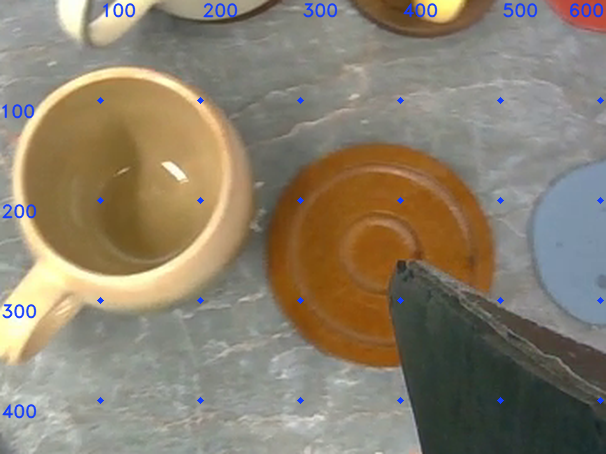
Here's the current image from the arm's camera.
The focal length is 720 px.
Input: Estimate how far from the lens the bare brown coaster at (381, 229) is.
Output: 36.5 centimeters.
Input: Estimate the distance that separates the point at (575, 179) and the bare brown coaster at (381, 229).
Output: 10.2 centimeters.
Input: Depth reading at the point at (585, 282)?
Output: 37.4 centimeters.
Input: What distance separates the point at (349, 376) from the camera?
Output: 35.7 centimeters.
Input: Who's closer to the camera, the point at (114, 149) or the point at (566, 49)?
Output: The point at (114, 149).
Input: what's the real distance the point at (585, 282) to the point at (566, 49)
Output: 12.3 centimeters.
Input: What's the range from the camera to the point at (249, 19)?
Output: 38.6 centimeters.
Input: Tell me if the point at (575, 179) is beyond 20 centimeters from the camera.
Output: Yes.
